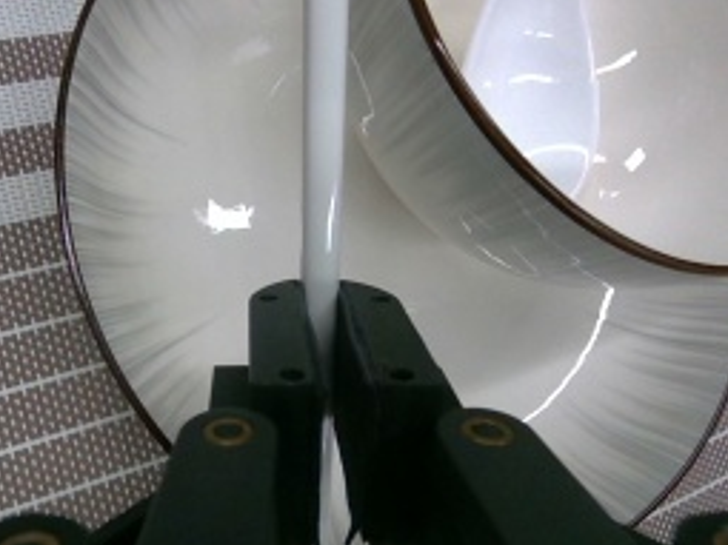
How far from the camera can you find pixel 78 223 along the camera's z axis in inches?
4.42

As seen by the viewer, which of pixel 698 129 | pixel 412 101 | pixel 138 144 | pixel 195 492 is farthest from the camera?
pixel 698 129

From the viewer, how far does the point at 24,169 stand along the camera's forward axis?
13.7cm

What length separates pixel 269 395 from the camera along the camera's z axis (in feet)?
0.248

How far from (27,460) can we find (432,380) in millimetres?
100

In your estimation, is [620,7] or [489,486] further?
[620,7]

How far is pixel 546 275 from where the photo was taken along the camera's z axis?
127 mm

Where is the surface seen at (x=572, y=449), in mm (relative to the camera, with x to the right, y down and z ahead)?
(53, 46, 168)

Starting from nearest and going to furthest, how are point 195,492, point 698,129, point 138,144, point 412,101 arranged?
point 195,492
point 412,101
point 138,144
point 698,129

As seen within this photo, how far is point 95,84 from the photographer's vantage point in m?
0.123

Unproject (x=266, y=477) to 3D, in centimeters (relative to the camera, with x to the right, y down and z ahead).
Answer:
(-1.0, 2.1, 6.2)

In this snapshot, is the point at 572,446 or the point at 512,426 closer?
the point at 512,426

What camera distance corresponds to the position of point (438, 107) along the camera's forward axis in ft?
0.337

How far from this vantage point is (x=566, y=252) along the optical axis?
114 millimetres

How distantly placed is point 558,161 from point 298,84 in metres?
0.068

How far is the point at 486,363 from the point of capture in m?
0.172

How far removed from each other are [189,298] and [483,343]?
0.080 m

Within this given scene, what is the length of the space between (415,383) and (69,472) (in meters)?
0.095

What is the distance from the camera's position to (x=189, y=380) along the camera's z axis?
0.131 m

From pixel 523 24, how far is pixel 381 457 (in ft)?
0.378

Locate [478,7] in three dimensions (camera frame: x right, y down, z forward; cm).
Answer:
(2.5, -6.0, 14.8)

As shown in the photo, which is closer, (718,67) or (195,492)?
(195,492)

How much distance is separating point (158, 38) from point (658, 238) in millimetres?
119
